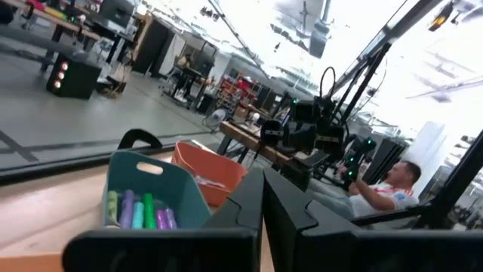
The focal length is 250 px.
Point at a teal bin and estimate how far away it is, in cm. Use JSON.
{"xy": [164, 180], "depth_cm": 45.8}
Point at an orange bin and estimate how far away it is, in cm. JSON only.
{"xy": [208, 165], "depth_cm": 62.0}
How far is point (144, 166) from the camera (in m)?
0.446
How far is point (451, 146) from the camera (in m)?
3.666
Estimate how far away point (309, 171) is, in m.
0.710
